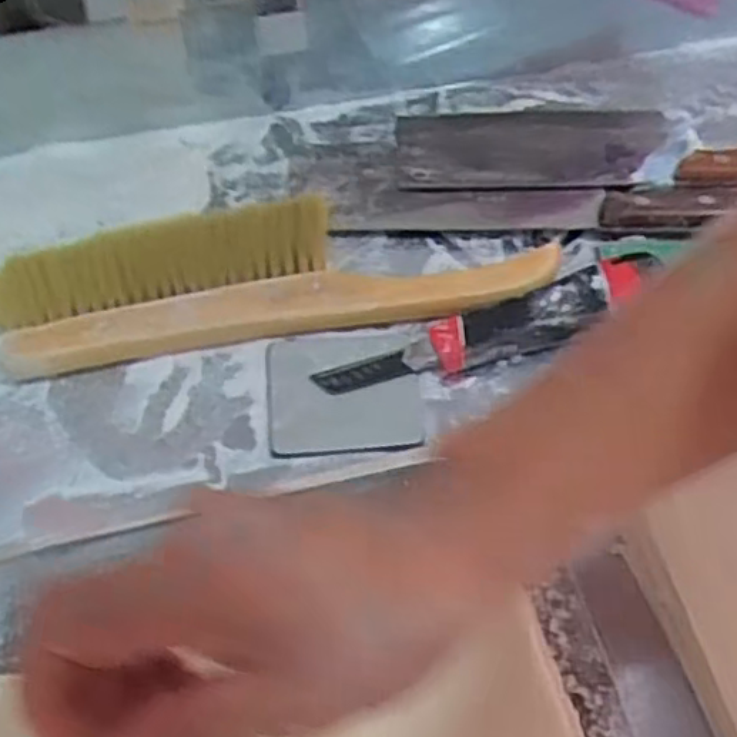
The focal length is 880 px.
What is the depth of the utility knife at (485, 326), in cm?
50.3
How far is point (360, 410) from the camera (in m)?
0.494
